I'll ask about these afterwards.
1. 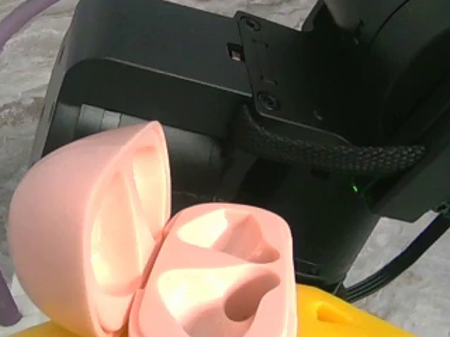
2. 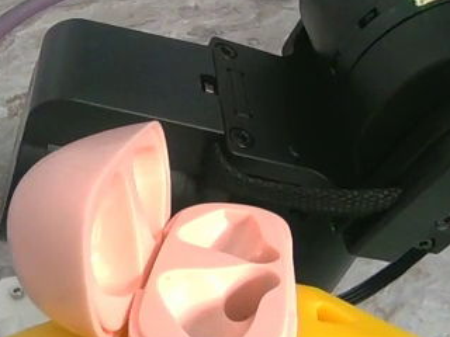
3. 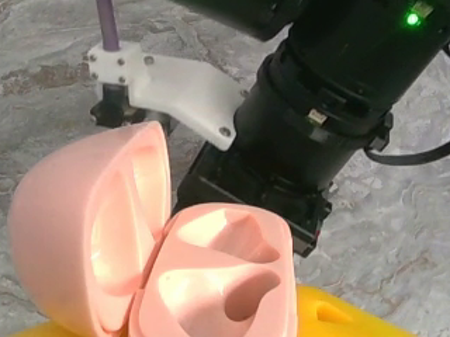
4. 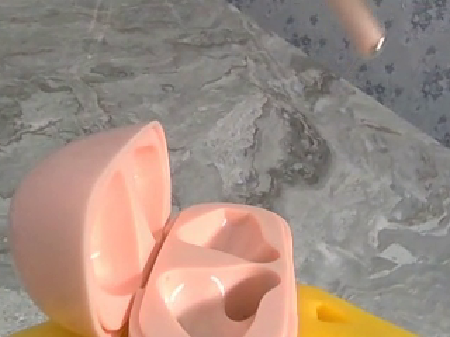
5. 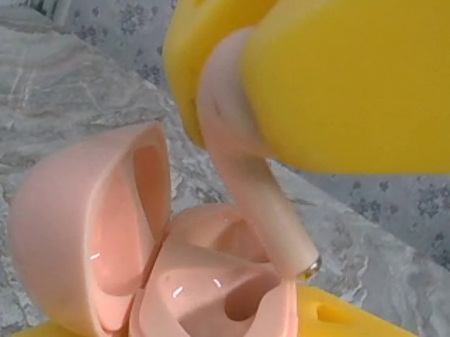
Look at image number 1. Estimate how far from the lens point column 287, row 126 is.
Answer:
5.8 inches
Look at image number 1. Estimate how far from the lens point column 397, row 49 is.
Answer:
5.2 inches
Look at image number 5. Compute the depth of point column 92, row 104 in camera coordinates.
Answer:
23.0 inches
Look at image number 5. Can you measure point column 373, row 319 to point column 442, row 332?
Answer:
19.7 inches
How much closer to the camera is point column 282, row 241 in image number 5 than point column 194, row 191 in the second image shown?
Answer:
3.3 inches
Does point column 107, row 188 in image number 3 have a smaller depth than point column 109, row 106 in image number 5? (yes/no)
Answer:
Yes
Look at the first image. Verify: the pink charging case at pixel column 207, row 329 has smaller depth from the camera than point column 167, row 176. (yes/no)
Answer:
Yes
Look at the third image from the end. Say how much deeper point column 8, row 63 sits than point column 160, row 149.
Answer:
13.1 inches
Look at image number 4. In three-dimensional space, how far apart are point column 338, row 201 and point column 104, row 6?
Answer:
11.9 inches
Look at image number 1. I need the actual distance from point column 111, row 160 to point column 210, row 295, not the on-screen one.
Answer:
0.9 inches
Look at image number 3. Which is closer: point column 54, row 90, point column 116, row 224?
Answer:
Point column 116, row 224
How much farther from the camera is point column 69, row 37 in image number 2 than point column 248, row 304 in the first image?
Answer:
2.7 inches
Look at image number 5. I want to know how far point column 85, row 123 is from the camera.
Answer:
21.6 inches
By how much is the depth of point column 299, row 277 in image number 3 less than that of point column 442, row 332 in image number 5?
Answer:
6.1 inches
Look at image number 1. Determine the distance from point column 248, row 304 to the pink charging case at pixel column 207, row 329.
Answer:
0.3 inches
